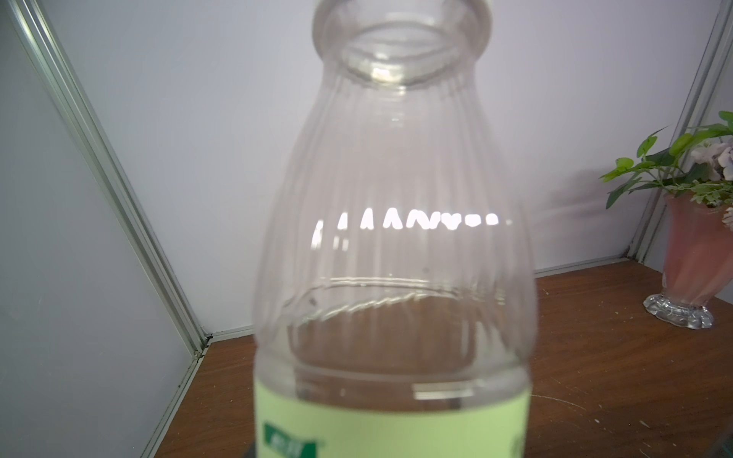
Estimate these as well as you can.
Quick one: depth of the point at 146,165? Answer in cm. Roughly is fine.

47 centimetres.

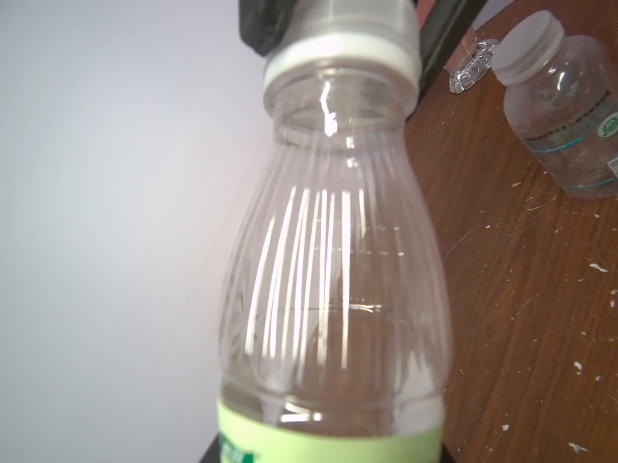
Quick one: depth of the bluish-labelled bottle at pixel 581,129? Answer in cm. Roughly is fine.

21 centimetres.

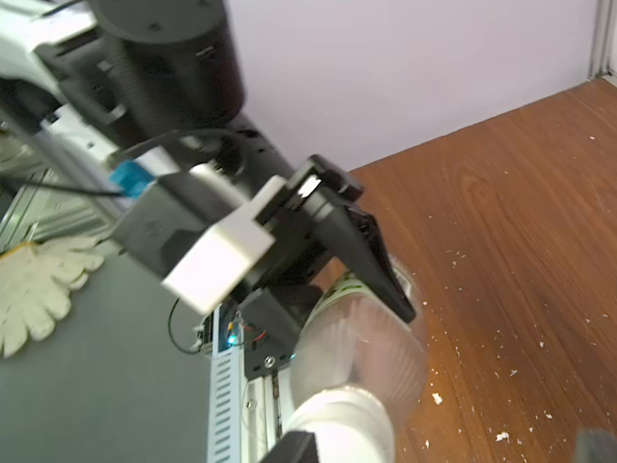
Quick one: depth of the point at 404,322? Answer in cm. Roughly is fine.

21 centimetres.

